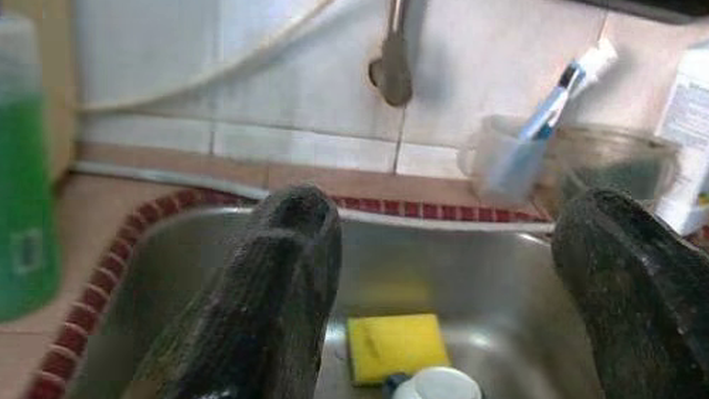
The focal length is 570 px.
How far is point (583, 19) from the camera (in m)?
0.590
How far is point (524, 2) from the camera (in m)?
0.572
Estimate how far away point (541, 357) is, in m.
0.574
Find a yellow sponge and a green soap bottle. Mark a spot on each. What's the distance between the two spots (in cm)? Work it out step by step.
Yellow sponge: pixel (392, 345), depth: about 56.7 cm
Green soap bottle: pixel (3, 191), depth: about 30.5 cm
Difference across the image: about 26.0 cm
Depth difference = 56.7 - 30.5 = 26.2 cm
Total distance = sqrt(difference across the image^2 + depth difference^2) = sqrt(26.0^2 + 26.2^2) = 36.9 cm
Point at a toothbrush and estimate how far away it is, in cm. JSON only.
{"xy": [554, 106], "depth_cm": 54.4}
